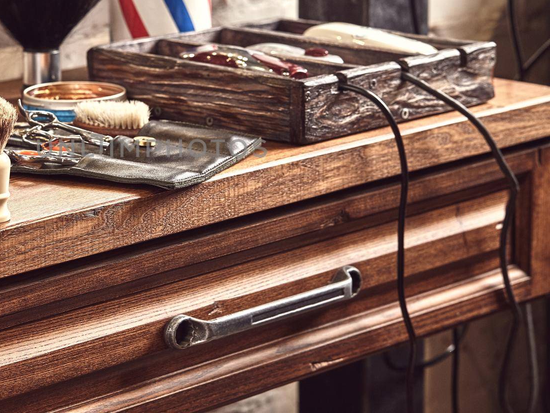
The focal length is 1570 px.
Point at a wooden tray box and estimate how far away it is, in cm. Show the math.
Pixel: (289, 96)
Edges: (91, 76), (491, 83)
Size in pixels = sqrt((491 - 91)^2 + (83 - 76)^2) = 400 px
True size: about 38.0 cm
Depth = focal length * true size / size in pixels = 1570 * 38.0 / 400 = 149.2 cm
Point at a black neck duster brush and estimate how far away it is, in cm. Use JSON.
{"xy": [41, 17], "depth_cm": 156.9}
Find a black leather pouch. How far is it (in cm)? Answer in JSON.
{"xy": [109, 164], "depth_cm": 132.9}
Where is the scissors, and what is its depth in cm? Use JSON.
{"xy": [11, 152], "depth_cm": 135.4}
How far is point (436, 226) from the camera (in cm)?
152.9
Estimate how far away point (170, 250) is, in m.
1.334
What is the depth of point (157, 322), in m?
1.338
